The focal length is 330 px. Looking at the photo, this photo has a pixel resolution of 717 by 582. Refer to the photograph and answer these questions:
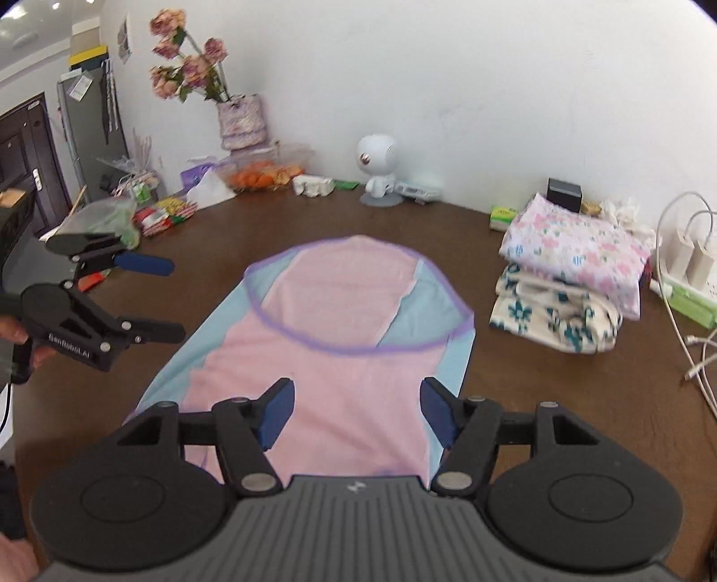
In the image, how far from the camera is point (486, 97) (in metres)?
0.447

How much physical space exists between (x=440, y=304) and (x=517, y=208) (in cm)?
29.8

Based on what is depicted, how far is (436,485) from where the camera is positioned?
5.6 centimetres

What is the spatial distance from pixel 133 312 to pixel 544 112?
68.5cm

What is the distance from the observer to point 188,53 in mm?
768

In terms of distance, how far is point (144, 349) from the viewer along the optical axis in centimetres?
34.3

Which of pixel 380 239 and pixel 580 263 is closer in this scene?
pixel 580 263

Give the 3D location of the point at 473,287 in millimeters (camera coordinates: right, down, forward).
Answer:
(138, -20, 385)

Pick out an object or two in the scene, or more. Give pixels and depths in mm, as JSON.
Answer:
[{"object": "brown worktop", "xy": [590, 388], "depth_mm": 250}]

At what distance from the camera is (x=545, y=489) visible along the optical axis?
48 millimetres

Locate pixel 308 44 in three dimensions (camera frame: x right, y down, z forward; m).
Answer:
(-0.116, -0.604, 0.602)

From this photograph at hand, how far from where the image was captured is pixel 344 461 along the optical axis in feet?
0.729

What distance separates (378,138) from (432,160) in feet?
0.380

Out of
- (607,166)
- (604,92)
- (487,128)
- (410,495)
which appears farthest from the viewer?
(487,128)

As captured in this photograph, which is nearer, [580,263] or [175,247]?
[580,263]

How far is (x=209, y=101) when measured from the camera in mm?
1036

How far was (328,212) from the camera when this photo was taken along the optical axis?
0.605 m

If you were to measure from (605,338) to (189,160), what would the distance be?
98.1 cm
